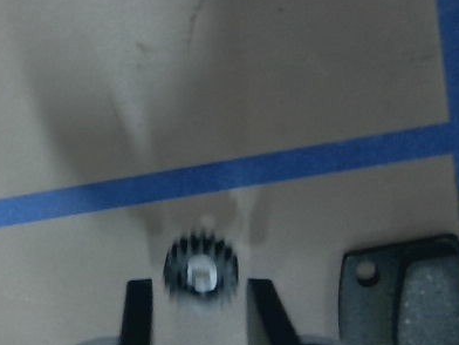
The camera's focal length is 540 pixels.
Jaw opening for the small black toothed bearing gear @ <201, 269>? 0.9 inches.
